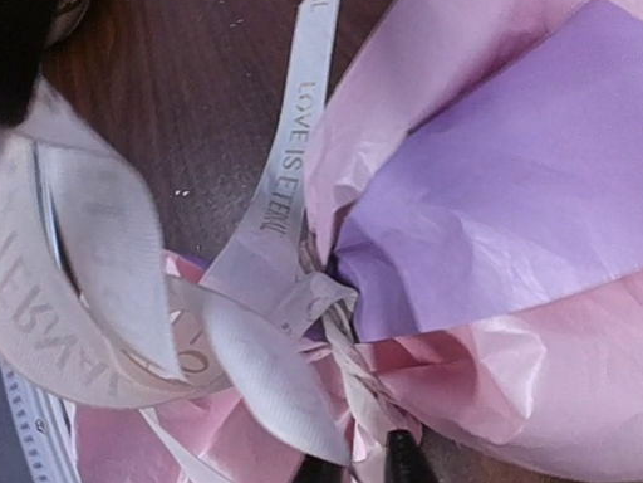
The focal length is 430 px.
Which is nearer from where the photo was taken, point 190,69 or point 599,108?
point 599,108

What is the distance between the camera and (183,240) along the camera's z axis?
227 mm

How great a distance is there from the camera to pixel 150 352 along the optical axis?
0.255 ft

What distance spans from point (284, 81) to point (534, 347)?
184 mm

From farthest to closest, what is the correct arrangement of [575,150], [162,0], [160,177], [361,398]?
[162,0]
[160,177]
[361,398]
[575,150]

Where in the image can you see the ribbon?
[294,160]

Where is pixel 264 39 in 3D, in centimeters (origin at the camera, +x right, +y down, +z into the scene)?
(-3.5, -11.6, 22.7)

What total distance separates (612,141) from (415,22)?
0.235ft

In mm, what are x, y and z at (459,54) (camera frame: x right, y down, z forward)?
(40, -55, 113)

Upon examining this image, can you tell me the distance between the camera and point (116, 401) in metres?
0.078

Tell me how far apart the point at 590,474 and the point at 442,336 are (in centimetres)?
5.8

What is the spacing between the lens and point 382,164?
11.2 cm

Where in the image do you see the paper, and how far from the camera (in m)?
(551, 172), 0.085 m

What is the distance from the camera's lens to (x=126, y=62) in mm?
274

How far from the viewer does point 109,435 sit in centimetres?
11.4

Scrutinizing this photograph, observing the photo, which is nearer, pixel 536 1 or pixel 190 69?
pixel 536 1

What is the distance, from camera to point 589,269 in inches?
2.93

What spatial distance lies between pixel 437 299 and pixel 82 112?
1.000 feet

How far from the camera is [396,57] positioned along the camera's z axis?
120 millimetres
